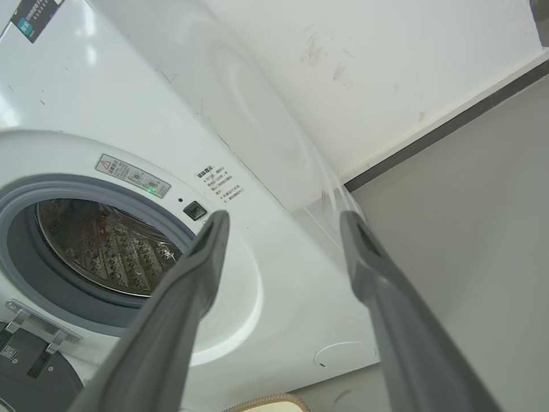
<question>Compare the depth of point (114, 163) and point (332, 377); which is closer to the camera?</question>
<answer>point (114, 163)</answer>
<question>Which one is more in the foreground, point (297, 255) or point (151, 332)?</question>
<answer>point (151, 332)</answer>
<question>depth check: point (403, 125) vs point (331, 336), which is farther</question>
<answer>point (403, 125)</answer>
